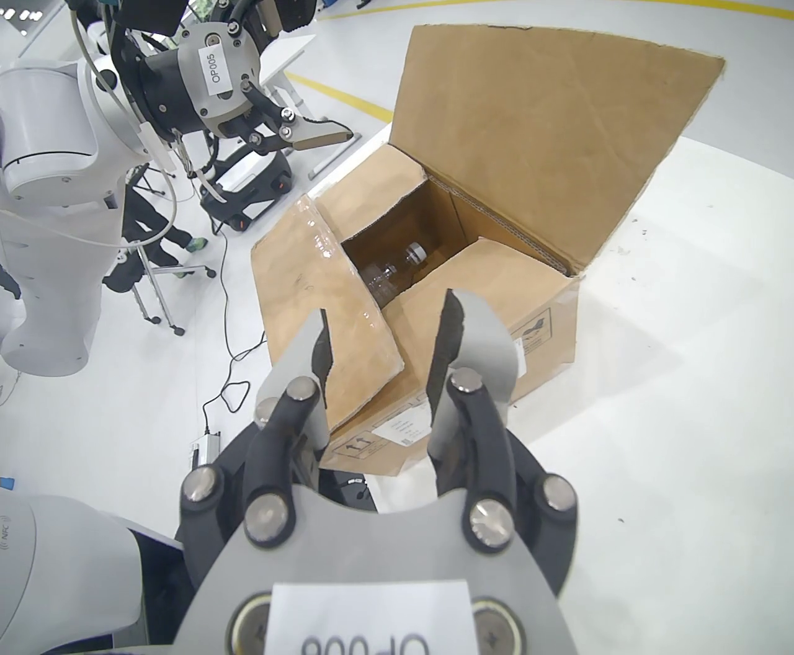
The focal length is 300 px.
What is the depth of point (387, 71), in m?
2.377
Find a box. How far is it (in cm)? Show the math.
Position in the image: (525, 142)
Opposite edges: (330, 467), (554, 29)
Apparent size = √((554 − 330)² + (467 − 29)²) = 492 px
True size ≈ 35.1 cm
Depth = focal length × true size ÷ apparent size = 300 × 35.1 ÷ 492 = 21.4 cm
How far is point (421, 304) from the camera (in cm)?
25.7
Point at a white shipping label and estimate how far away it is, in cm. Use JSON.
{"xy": [409, 426], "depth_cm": 24.2}
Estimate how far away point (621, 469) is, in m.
0.247
